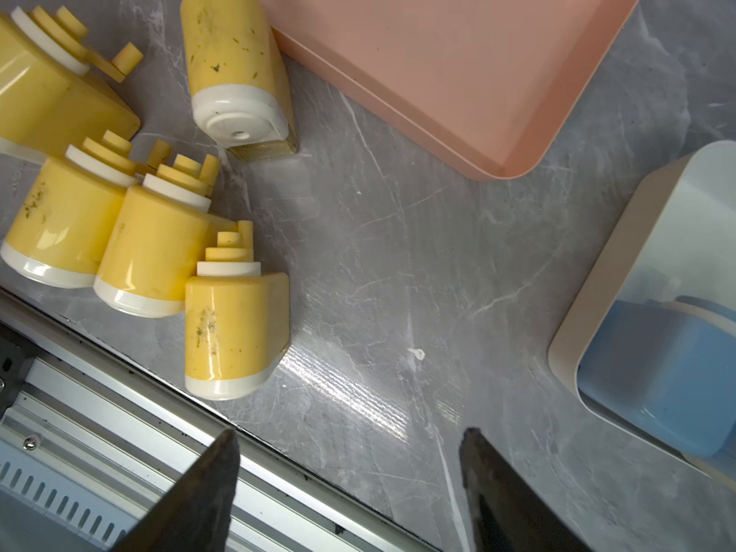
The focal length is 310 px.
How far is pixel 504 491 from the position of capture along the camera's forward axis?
7.3 cm

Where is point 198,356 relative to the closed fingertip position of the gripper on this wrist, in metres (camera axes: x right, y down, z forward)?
(-0.085, -0.009, 0.063)

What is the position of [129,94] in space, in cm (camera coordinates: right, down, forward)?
(-18.7, -13.3, 22.9)

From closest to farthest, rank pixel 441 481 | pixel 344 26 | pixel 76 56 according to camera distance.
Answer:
pixel 76 56 → pixel 344 26 → pixel 441 481

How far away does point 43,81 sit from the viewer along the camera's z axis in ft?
0.520

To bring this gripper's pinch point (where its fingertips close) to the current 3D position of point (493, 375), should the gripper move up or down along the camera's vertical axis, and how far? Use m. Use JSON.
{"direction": "down", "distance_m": 0.025}

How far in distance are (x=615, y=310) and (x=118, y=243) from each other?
0.986ft

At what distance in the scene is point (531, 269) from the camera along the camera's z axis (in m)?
0.251

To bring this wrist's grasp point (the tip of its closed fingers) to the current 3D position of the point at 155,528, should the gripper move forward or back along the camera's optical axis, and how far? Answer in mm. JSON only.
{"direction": "back", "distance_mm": 36}

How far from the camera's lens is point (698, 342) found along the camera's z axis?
0.175 m

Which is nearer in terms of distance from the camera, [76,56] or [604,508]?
[76,56]

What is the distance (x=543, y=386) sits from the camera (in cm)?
25.7

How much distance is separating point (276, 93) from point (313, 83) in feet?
0.237

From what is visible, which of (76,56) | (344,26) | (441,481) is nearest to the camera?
(76,56)

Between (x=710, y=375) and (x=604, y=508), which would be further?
(x=604, y=508)

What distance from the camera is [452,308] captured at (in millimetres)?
250

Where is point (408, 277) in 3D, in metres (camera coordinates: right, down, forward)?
(0.031, 0.000, 0.247)

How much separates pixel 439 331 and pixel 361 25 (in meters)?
0.228

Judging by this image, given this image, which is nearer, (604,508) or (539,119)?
(539,119)

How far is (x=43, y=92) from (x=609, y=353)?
14.30 inches

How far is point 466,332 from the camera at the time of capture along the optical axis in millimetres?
252

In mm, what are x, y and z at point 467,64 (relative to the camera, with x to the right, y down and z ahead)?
(75, -150, 237)

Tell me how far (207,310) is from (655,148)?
0.336 m

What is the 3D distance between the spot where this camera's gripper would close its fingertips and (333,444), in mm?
178

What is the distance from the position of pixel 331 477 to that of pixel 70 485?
218mm

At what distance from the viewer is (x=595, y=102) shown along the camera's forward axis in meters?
0.245

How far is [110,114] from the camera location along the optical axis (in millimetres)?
202
